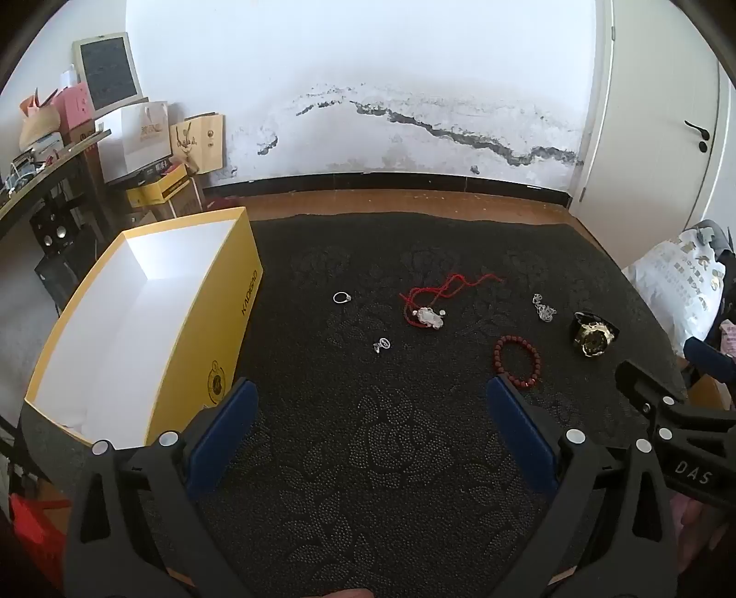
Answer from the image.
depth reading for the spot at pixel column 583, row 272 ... 40 cm.
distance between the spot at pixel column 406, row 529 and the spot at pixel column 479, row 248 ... 41 cm.
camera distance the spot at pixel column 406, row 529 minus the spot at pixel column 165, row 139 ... -90 cm.
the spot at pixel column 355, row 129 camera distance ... 134 cm.
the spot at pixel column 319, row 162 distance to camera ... 147 cm.
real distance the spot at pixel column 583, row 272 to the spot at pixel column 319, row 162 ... 146 cm.
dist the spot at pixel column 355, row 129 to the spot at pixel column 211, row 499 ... 160 cm.
